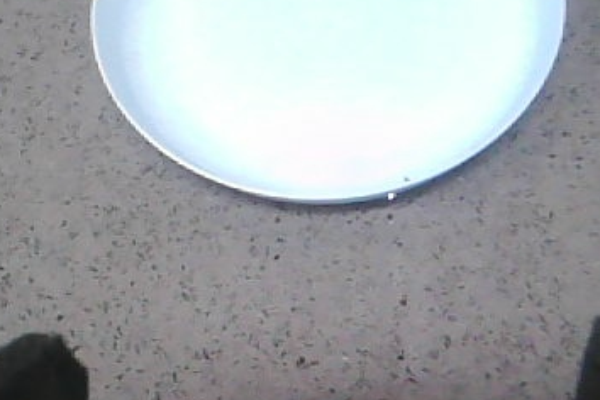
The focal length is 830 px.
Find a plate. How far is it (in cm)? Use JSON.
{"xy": [326, 16], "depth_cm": 34.7}
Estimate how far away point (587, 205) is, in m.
0.30
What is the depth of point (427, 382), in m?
0.27
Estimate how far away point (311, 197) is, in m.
0.29
